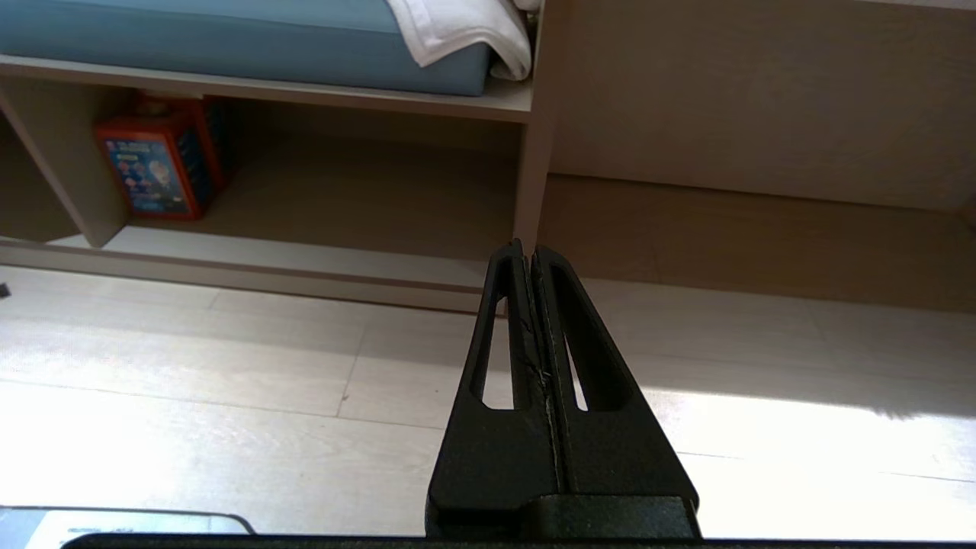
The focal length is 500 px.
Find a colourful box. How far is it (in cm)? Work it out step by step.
Location: (150, 146)
Endpoints: (142, 116), (171, 217)
Size in the image = √((171 - 142)² + (217 - 116)²) = 105 px
True size ≈ 19.4 cm
Distance = focal length × true size / size in the image = 500 × 19.4 / 105 = 92.4 cm
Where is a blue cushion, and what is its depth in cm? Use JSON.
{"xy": [303, 40], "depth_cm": 65.0}
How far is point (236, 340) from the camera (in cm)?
90.5
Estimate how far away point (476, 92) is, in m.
0.697
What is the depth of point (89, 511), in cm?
65.6
